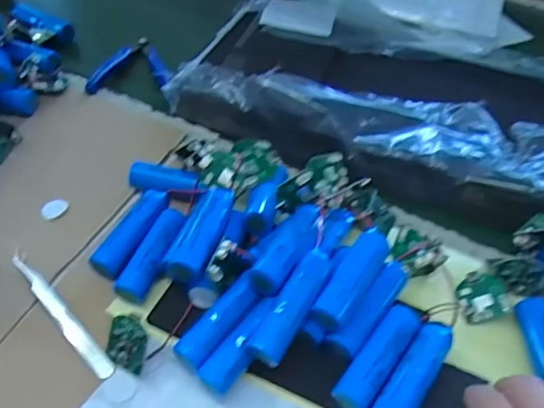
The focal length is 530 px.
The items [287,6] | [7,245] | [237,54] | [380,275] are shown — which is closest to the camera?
[380,275]

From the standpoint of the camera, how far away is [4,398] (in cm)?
33.2

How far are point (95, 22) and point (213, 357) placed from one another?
0.872 meters

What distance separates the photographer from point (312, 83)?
48.0cm

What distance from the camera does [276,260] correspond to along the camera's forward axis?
0.335m

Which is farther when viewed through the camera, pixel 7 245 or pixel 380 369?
pixel 7 245

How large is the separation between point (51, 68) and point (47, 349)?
295mm

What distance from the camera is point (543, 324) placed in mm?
349

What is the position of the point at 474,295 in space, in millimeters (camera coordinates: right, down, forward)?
(141, 63, 373)

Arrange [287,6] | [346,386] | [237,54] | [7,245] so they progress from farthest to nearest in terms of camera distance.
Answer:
[287,6]
[237,54]
[7,245]
[346,386]

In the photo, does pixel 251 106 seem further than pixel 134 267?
Yes

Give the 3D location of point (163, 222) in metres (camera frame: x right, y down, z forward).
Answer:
(-0.079, 0.014, 0.390)

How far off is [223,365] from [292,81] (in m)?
0.261

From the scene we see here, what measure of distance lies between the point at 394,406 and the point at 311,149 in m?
0.252

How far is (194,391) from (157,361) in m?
0.031

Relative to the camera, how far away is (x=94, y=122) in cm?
49.0

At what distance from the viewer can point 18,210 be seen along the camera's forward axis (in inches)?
16.22

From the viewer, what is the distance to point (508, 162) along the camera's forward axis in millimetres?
434

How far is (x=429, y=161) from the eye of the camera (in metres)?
0.429

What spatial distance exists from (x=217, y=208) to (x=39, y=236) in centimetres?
14.3

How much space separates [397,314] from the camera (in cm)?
34.1

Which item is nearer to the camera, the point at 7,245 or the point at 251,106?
the point at 7,245

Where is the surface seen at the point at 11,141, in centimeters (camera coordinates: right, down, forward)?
(-22.5, -5.4, 46.0)
